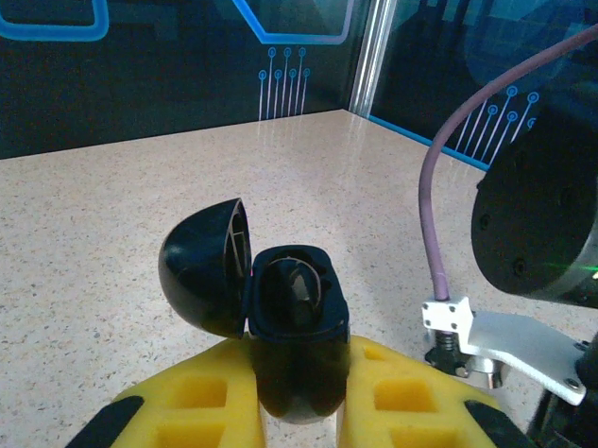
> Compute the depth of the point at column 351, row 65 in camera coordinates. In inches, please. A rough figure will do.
32 inches
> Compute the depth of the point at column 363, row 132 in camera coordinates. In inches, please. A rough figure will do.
29 inches
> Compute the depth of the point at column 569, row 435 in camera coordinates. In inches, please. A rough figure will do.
6 inches
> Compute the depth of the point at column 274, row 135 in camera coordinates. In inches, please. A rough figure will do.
26 inches
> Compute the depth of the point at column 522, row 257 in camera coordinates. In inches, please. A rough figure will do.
5 inches
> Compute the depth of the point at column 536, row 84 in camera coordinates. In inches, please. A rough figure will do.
24 inches
